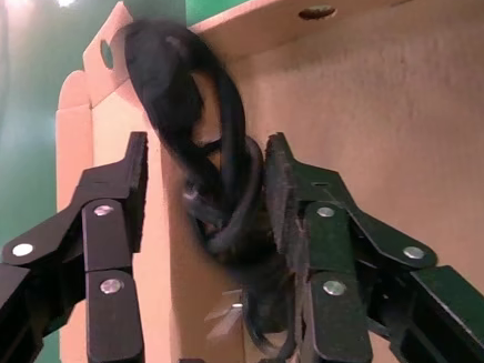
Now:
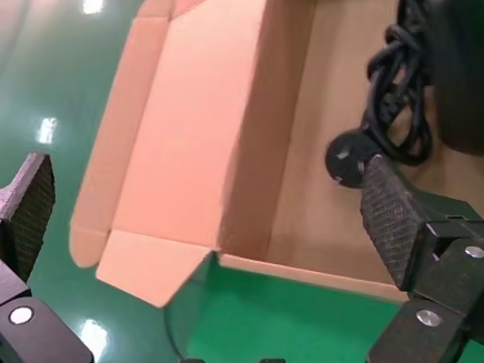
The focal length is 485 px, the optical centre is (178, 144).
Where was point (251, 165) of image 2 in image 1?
[208, 310]
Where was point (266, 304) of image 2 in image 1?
out of view
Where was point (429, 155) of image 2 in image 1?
hidden
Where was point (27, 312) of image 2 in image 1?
on the gripper
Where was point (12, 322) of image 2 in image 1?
on the gripper
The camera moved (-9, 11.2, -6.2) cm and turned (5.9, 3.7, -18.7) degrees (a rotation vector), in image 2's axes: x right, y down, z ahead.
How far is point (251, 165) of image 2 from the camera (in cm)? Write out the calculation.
Match in image 1: (208, 310)
Lens distortion: small
With the camera's turn undone = (208, 310) rotated by (-5.9, -3.7, 18.7) degrees = (112, 363)
Disparity in y = 363 − 165 = 198 px
Pixels from centre = 363 − 144 = 219 px
Depth = (focal length × move down − pixels from centre × move ahead) / disparity = (485 × 11.2 − 219 × (-6.2)) / 198 = (5432 − (-1357.8)) / 198 = 6789.8 / 198 = 34.3 cm
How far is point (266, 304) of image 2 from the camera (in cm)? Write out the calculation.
Match in image 1: out of view, so can't triangulate
Estimated depth ≈ 33.0 cm
